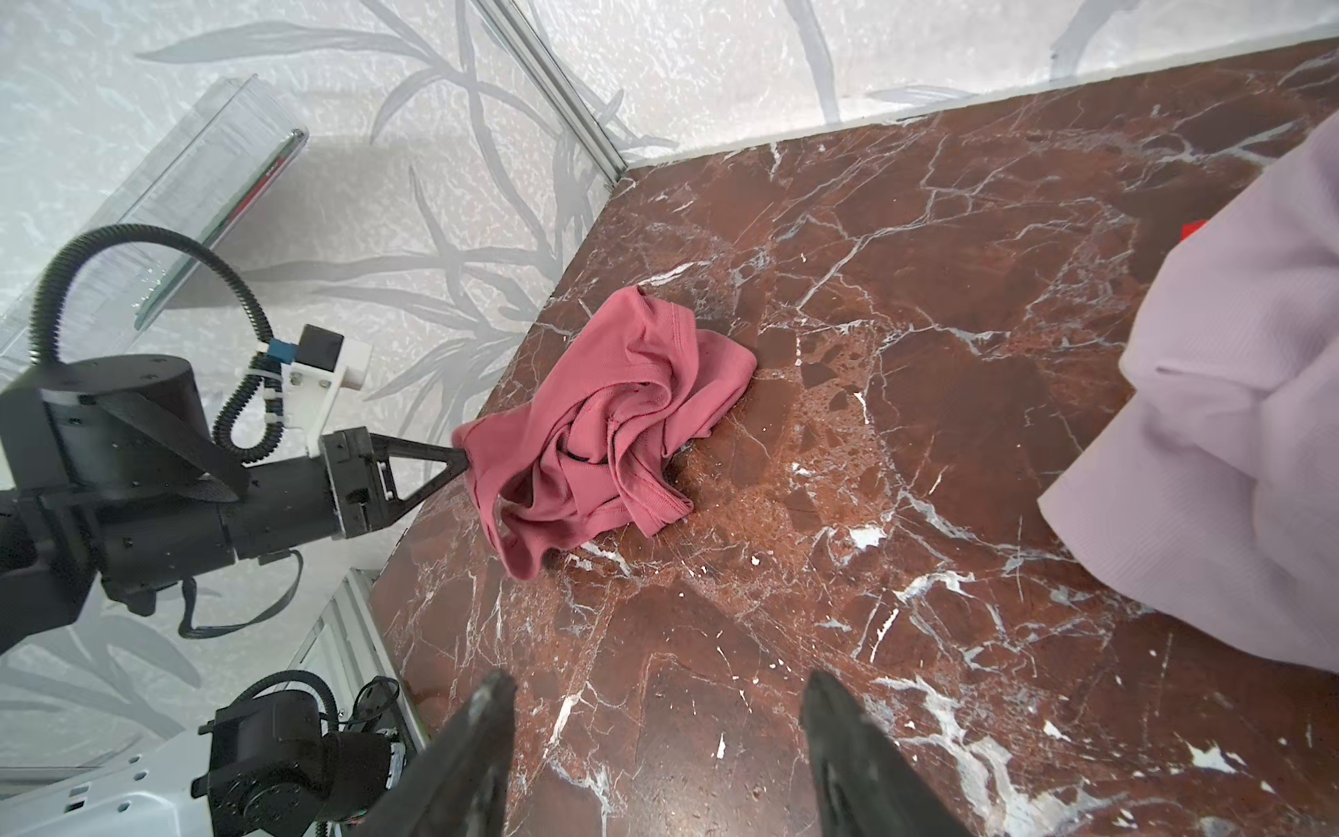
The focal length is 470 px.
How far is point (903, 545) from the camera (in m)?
0.293
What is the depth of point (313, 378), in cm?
34.2
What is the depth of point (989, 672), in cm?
24.4
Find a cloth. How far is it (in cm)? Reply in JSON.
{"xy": [648, 379], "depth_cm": 41.2}
